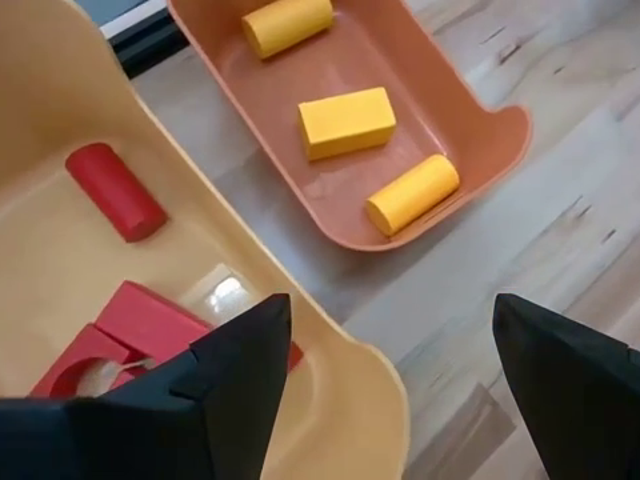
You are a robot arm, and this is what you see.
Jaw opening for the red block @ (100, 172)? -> 29 millimeters
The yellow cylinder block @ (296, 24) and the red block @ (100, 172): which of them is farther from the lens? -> The yellow cylinder block
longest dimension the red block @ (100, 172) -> 65 millimeters
